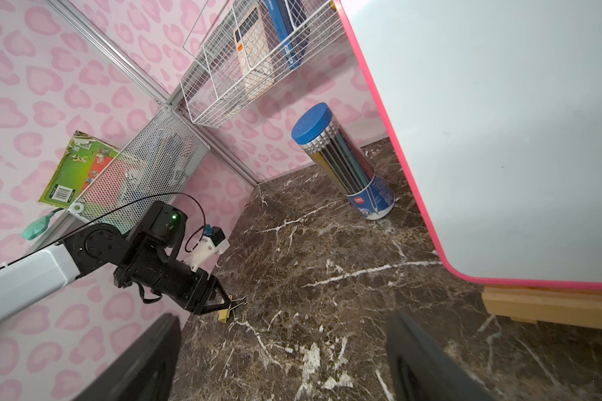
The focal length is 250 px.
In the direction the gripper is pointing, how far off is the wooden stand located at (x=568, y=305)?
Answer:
~7 cm.
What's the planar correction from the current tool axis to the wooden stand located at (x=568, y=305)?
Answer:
Right by 21 cm, down by 7 cm.
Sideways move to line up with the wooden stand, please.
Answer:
Right by 21 cm.
